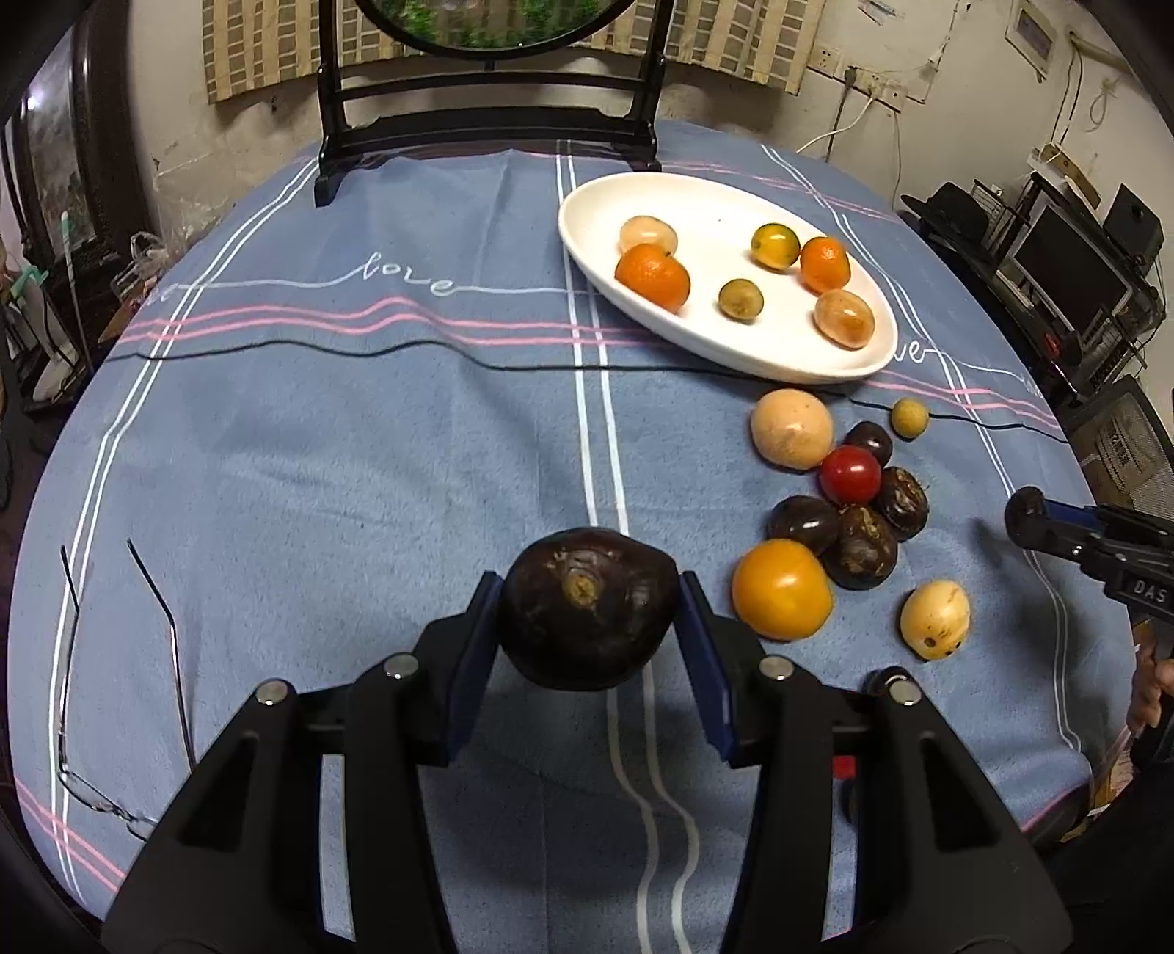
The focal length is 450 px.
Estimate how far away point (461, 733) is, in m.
0.069
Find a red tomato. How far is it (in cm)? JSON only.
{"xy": [850, 472], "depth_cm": 19.5}
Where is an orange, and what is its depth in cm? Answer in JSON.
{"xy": [646, 269], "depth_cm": 23.0}
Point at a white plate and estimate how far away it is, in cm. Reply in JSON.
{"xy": [715, 220], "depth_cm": 35.1}
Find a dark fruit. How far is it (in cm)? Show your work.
Pixel: (588, 601)
Edge pixels: (504, 584), (662, 637)
Apparent size = √((662 − 504)² + (637 − 584)²) = 167 px
True size ≈ 4.2 cm
Distance = focal length × true size / apparent size = 450 × 4.2 / 167 = 11.3 cm
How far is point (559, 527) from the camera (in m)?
0.182
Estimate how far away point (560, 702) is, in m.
0.144
